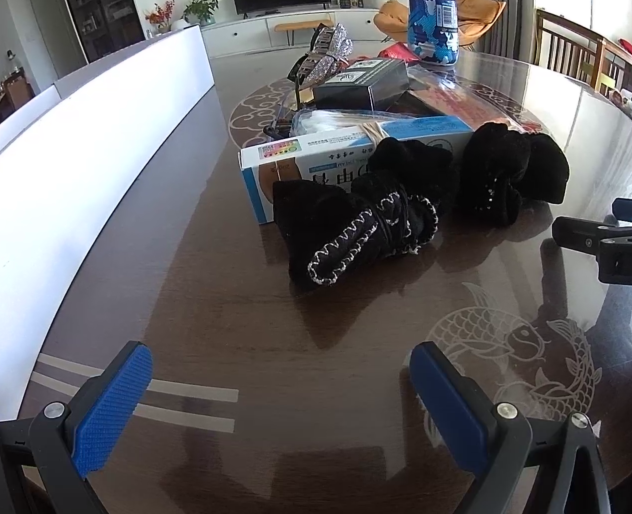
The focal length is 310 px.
Operator: What's nearer the camera in this picture, the blue-and-white box at column 287, row 159 or the surface at column 433, row 368? Use a full sentence.
Robot: Of the two, the blue-and-white box at column 287, row 159 and the surface at column 433, row 368, the one nearest the camera is the surface at column 433, row 368.
Operator: Answer this for the image: the surface at column 254, row 117 closer to the camera than the surface at column 46, row 131?
Robot: no
Operator: How far does the camera sit from the surface at column 154, row 212? Use a full sentence.
Robot: From where the picture was taken, the surface at column 154, row 212 is about 8.3 inches away.
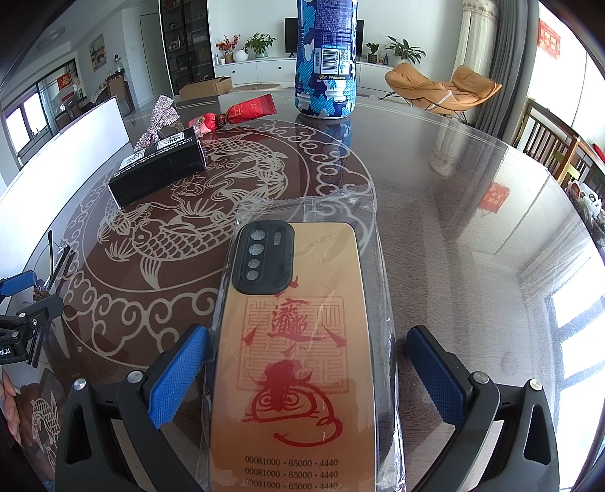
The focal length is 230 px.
Operator: What's nearer the camera in this picture, the table at column 473, row 212 or the surface at column 118, row 363? Use a full sentence.
Robot: Of the two, the table at column 473, row 212 and the surface at column 118, row 363, the one nearest the camera is the surface at column 118, row 363.
Operator: How far does the camera sit from the gold phone case at column 295, row 360? Use a full sentence.
Robot: From where the picture was taken, the gold phone case at column 295, row 360 is about 3.6 inches away.
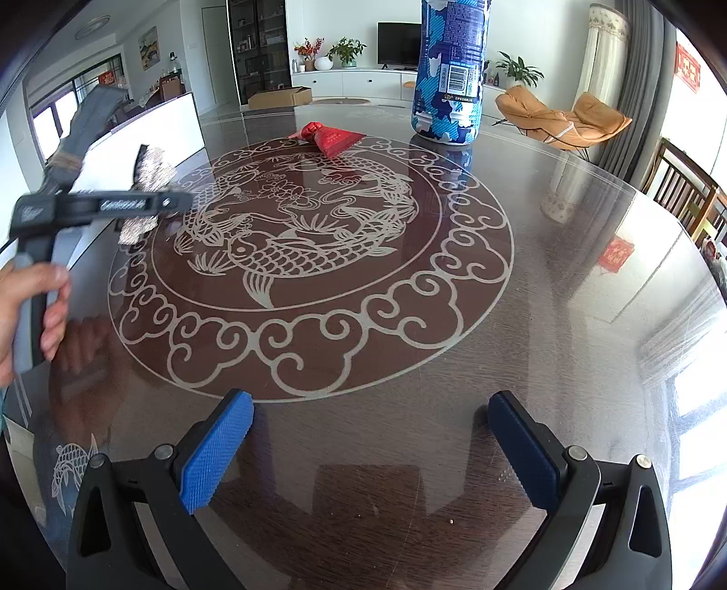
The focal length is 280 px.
Operator: What's nearer the camera in this picture, the surface at column 376, row 388 or the surface at column 298, row 209? Use a full sentence.
Robot: Of the two, the surface at column 376, row 388 and the surface at column 298, row 209, the one nearest the camera is the surface at column 376, row 388.
Operator: How far does the camera sit from the surface at column 147, row 340? Use a full sentence.
Robot: From where the picture was taken, the surface at column 147, row 340 is about 5.3 inches away.
